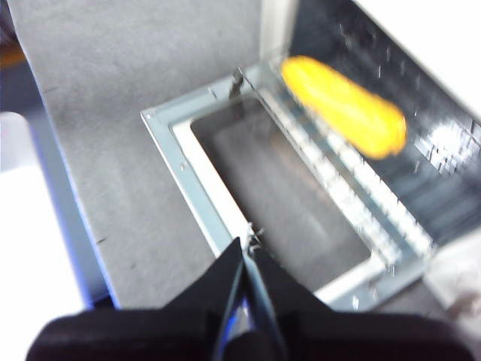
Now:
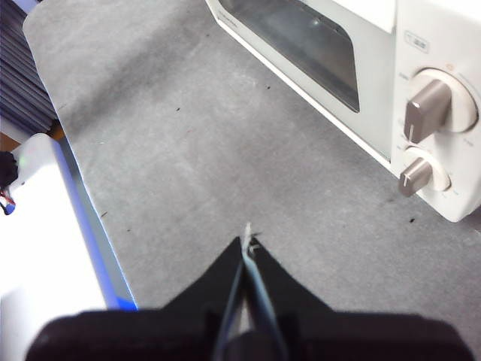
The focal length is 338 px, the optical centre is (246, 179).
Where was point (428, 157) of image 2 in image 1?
out of view
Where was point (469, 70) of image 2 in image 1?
out of view
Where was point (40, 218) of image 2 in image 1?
[10, 226]
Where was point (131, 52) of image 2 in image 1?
[149, 54]
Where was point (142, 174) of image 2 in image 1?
[153, 203]
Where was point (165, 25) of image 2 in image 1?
[193, 37]
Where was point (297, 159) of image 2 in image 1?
[326, 230]
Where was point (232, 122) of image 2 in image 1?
[262, 173]
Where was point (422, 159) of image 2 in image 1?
out of view
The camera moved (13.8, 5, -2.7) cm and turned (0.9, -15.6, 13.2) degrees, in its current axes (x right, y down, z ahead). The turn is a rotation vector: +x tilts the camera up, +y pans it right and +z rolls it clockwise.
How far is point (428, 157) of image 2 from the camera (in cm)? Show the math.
In image 1: out of view, so can't triangulate
Estimated depth ≈ 20.9 cm
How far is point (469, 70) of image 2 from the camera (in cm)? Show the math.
In image 1: out of view, so can't triangulate
Estimated depth ≈ 13.6 cm
